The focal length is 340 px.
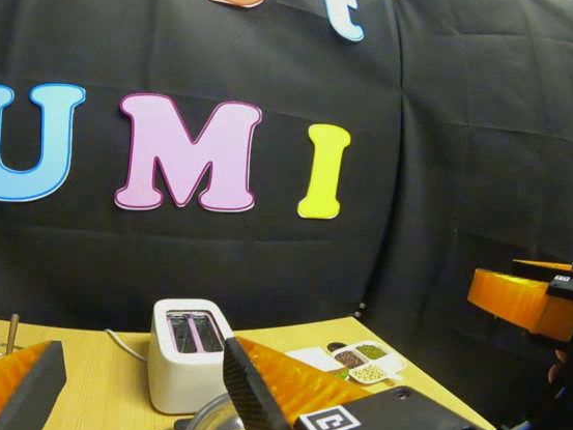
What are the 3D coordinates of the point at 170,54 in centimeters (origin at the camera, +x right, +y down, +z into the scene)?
(-25.1, -44.7, 69.7)

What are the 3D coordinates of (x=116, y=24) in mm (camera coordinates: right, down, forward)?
(-363, -532, 612)

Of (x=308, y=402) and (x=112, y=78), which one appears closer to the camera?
(x=308, y=402)

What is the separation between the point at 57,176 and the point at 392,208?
1065mm

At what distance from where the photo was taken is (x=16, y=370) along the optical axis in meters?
0.081

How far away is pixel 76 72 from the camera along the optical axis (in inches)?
23.32

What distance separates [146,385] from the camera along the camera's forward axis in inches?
20.45

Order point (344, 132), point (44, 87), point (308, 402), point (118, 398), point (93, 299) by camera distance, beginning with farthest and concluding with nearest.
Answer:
point (344, 132)
point (93, 299)
point (44, 87)
point (118, 398)
point (308, 402)

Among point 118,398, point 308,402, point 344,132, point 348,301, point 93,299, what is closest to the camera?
point 308,402

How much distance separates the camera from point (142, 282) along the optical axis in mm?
781

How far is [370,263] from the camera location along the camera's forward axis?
118.3 cm

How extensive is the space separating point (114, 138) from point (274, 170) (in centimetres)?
42.2

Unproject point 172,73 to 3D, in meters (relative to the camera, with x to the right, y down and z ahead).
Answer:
(-0.251, -0.391, 0.710)

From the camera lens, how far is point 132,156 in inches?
27.37

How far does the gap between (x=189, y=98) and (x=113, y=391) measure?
74.8 cm

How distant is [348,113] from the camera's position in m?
0.996

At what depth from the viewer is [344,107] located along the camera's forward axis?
3.228ft

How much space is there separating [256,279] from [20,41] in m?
0.956

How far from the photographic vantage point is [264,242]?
0.928 metres

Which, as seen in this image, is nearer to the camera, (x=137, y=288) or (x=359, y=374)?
(x=359, y=374)

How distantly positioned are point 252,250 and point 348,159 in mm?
430

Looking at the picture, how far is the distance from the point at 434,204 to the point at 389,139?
0.304 meters

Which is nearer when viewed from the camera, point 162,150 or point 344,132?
point 162,150
